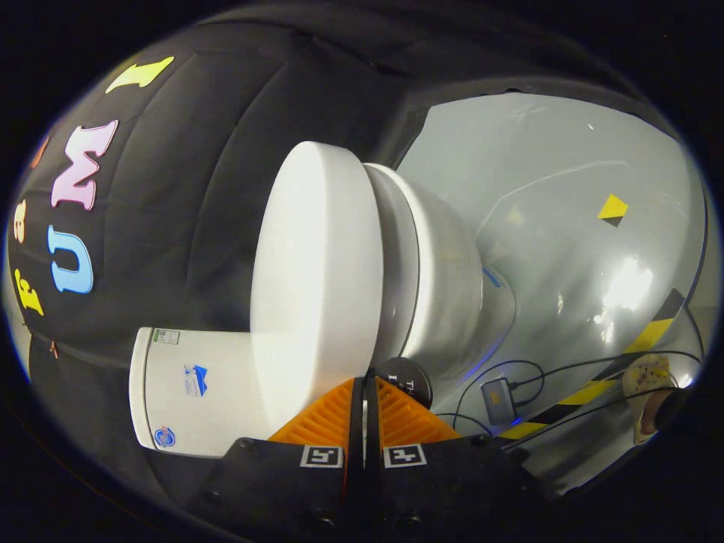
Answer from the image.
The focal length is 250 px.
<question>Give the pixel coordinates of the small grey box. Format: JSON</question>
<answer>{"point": [498, 400]}</answer>
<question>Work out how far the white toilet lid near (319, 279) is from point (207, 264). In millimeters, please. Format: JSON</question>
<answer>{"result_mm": 775}</answer>
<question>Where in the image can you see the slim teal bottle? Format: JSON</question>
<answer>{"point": null}</answer>
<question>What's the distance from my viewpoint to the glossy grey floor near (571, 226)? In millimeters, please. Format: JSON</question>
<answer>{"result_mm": 279}</answer>
